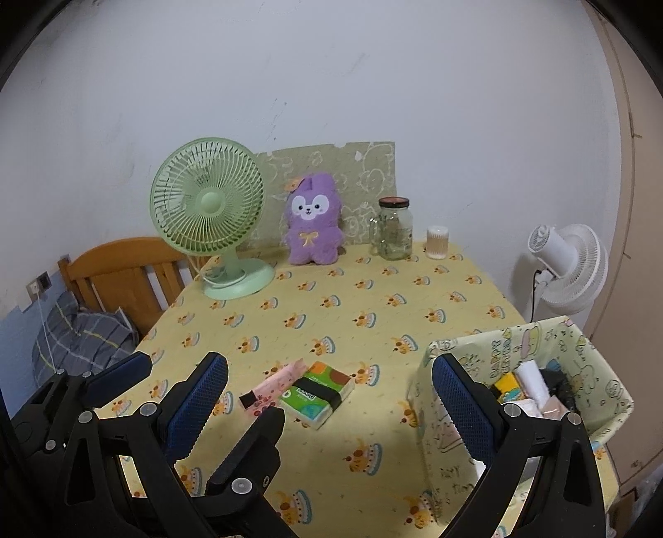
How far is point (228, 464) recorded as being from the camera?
0.066 meters

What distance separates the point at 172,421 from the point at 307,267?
549mm

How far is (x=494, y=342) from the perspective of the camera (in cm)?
20.4

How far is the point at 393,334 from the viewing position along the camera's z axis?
0.372 metres

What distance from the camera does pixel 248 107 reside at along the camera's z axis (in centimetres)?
51.9

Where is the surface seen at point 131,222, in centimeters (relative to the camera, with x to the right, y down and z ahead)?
(-68.0, -21.1, 66.5)

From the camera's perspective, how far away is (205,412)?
82 mm

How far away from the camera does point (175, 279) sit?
0.739m

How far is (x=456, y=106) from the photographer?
1.612 feet

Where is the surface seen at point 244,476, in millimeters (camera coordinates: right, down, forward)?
(-29, 66, 65)

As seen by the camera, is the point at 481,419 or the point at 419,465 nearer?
the point at 481,419

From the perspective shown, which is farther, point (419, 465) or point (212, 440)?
point (212, 440)

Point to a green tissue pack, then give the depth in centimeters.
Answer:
[317, 392], 26.3 centimeters

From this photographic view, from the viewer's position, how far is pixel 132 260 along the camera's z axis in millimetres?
705

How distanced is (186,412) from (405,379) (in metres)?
0.277

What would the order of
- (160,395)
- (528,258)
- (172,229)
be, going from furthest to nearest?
1. (528,258)
2. (172,229)
3. (160,395)

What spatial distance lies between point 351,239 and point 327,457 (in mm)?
568

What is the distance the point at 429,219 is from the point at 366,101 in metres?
0.363
